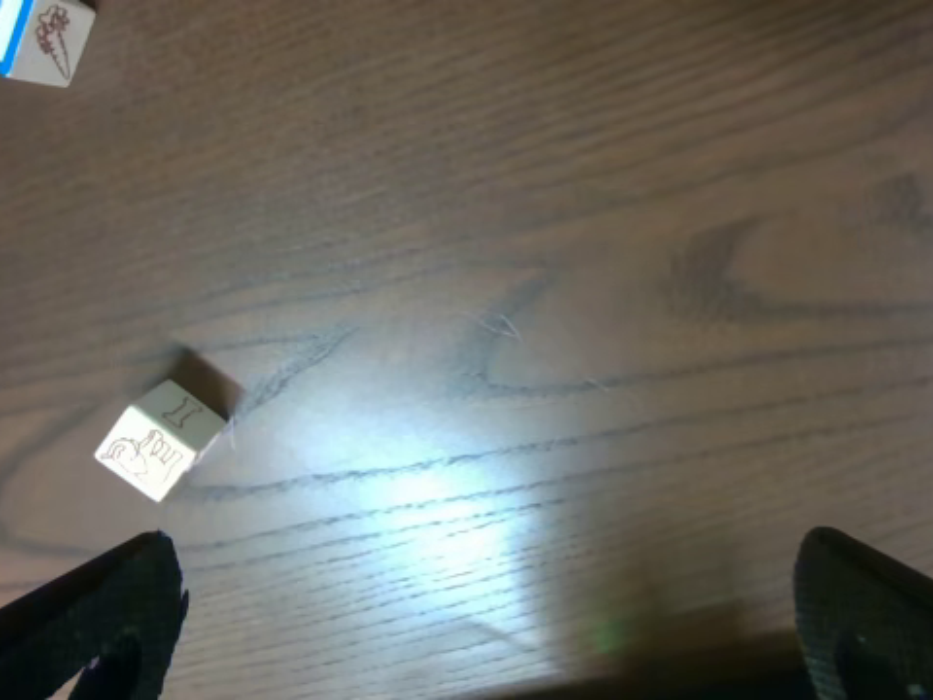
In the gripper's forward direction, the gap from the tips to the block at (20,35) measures 5.8 in.
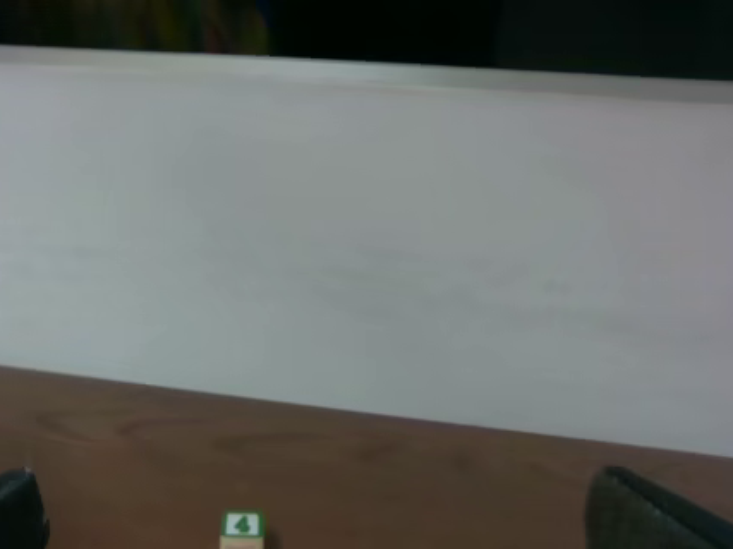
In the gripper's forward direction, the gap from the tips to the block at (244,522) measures 8.8 in.
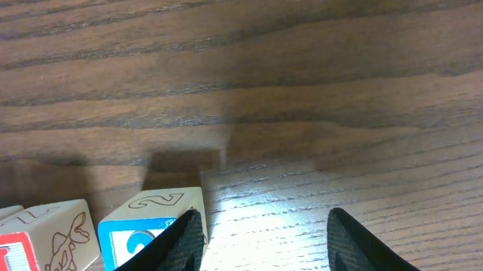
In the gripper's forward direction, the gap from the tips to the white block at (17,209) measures 1.0 in.
